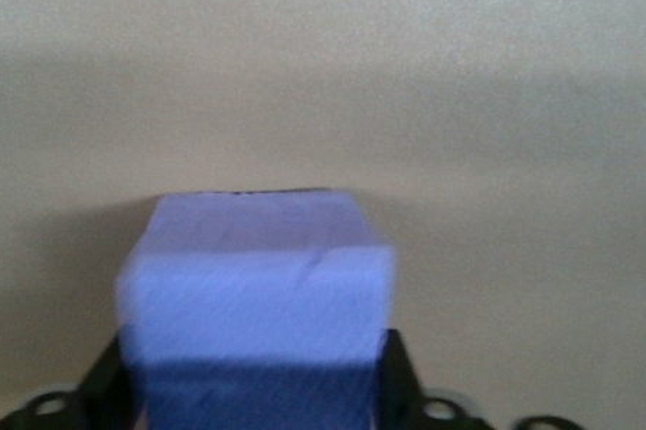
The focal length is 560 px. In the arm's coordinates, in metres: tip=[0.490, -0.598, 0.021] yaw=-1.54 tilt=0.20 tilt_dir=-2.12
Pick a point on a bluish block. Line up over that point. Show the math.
Bluish block: at (255, 341)
Going straight down, the gripper lands at: (260, 370)
Offset right in the picture ~ -0.004 m
Offset up in the picture ~ 0.029 m
Picture right, in the arm's axes = (cos(yaw), sin(yaw)) = (cos(-1.54), sin(-1.54)) = (0.031, -1.000)
Picture up, in the arm's axes = (-sin(yaw), cos(yaw)) = (1.000, 0.031)
Move = offset right * picture right + offset up * picture up = -0.004 * (0.031, -1.000) + 0.029 * (1.000, 0.031) = (0.029, 0.005) m
Target = tip + move = (0.490, -0.598) + (0.029, 0.005) = (0.519, -0.593) m
Distance to move = sqrt(0.029**2 + 0.005**2) = 0.029 m
Lined up to begin with (within 0.02 m)? 0.029 >= 0.02, so no
